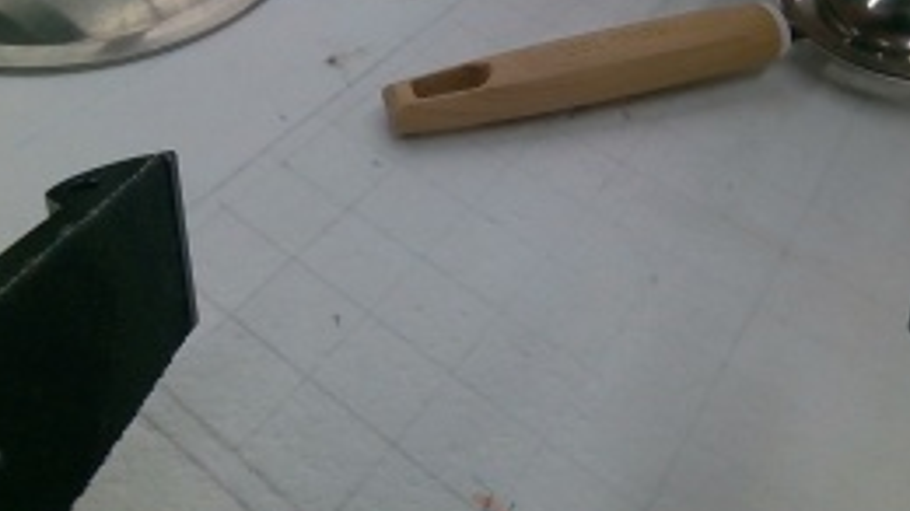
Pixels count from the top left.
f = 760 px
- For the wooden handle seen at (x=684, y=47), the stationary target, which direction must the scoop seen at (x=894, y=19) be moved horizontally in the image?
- left
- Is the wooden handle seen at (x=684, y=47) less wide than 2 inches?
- yes
